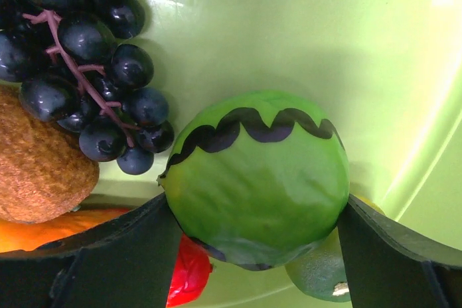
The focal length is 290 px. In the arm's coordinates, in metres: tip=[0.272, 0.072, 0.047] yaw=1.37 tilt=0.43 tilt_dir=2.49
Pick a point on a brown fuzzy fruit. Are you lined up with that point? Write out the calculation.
Brown fuzzy fruit: at (46, 174)
Going straight down, the gripper lands at: (263, 194)
Offset right in the picture ≈ -0.093 m
Offset up in the picture ≈ 0.025 m
Picture right, in the arm's axes = (cos(yaw), sin(yaw)) = (cos(1.37), sin(1.37)) = (0.199, 0.980)
Picture up, in the arm's axes = (-sin(yaw), cos(yaw)) = (-0.980, 0.199)
Move = offset right × picture right + offset up × picture up = -0.093 × (0.199, 0.980) + 0.025 × (-0.980, 0.199) = (-0.043, -0.086) m
Goal = tip + move = (0.272, 0.072) + (-0.043, -0.086) = (0.229, -0.014) m
Length of the move = √((-0.043)² + (-0.086)²) = 0.096 m
Lined up (within 0.02 m)? 0.096 ≥ 0.02, so no
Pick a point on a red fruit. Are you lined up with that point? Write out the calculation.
Red fruit: at (192, 268)
Going straight down, the gripper lands at: (263, 194)
Offset right in the picture ≈ -0.043 m
Offset up in the picture ≈ -0.046 m
Picture right, in the arm's axes = (cos(yaw), sin(yaw)) = (cos(1.37), sin(1.37)) = (0.199, 0.980)
Picture up, in the arm's axes = (-sin(yaw), cos(yaw)) = (-0.980, 0.199)
Move = offset right × picture right + offset up × picture up = -0.043 × (0.199, 0.980) + (-0.046) × (-0.980, 0.199) = (0.037, -0.051) m
Goal = tip + move = (0.272, 0.072) + (0.037, -0.051) = (0.309, 0.021) m
Length of the move = √(0.037² + (-0.051)²) = 0.063 m
Lined up (within 0.02 m)? 0.063 ≥ 0.02, so no
